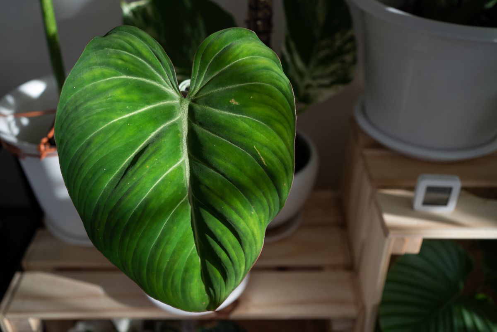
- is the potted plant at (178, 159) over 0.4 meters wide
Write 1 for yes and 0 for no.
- 0
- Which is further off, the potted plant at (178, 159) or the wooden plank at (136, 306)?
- the wooden plank
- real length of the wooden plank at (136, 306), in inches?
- 14.3 inches
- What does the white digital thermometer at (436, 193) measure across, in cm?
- 4.6 centimeters
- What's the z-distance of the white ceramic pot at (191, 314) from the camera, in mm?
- 721 millimeters
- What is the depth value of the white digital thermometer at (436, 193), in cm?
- 67.5 centimeters
